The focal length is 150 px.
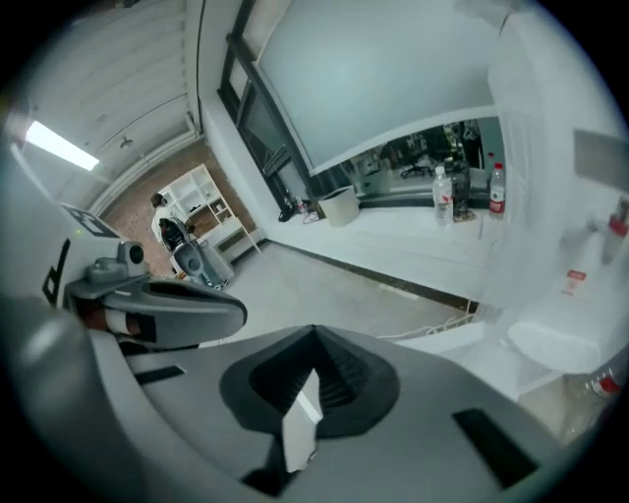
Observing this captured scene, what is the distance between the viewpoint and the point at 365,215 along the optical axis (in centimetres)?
91.2

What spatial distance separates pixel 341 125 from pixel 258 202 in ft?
4.822

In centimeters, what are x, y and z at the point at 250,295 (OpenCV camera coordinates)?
(-71.1, 48.7, 153.0)

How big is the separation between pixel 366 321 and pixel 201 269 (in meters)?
1.925

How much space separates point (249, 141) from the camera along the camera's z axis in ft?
5.242

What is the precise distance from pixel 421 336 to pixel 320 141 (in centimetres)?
136.1

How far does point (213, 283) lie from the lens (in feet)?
6.356

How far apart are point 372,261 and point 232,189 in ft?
9.292

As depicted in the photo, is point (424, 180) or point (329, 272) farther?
point (329, 272)

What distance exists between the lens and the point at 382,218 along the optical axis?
2.548ft

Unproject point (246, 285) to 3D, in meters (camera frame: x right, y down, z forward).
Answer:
(-0.874, 0.437, 1.777)

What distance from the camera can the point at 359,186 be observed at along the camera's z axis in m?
1.083

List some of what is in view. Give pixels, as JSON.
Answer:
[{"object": "dispenser", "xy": [564, 236]}]

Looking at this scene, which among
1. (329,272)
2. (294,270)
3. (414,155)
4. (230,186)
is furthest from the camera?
(230,186)

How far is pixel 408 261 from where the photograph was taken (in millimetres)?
632

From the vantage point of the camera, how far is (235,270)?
8.196 ft

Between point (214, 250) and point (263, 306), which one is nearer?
point (263, 306)

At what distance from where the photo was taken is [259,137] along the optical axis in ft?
4.827
